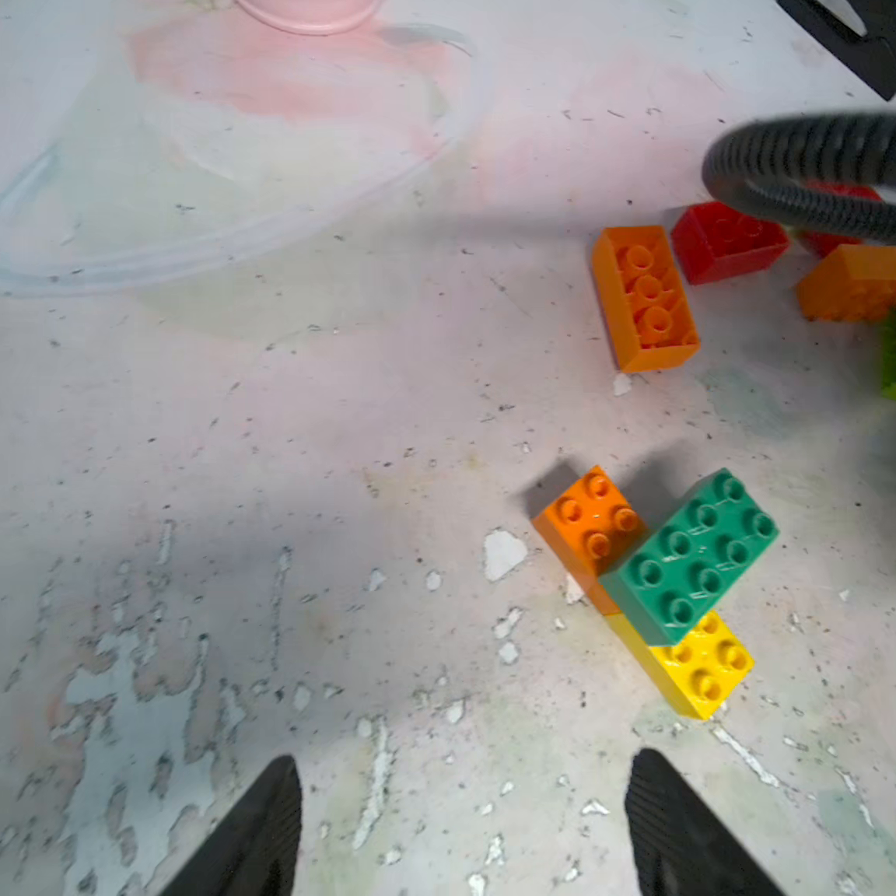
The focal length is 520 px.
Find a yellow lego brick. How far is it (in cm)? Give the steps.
Position in the image: (698, 670)
Edges: (648, 674), (721, 618)
Size in the image = √((721 - 648)² + (674 - 618)²) = 92 px
True size ≈ 3.5 cm
Distance from the camera = focal length × true size / size in the image = 520 × 3.5 / 92 = 19.8 cm
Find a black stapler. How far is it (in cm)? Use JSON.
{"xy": [884, 54], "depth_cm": 33.5}
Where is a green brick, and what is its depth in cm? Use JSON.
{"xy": [672, 579], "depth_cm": 19.0}
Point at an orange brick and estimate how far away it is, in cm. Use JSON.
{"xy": [869, 278], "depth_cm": 25.6}
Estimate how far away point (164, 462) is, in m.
0.213
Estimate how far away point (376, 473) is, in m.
0.224
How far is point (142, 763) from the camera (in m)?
0.183
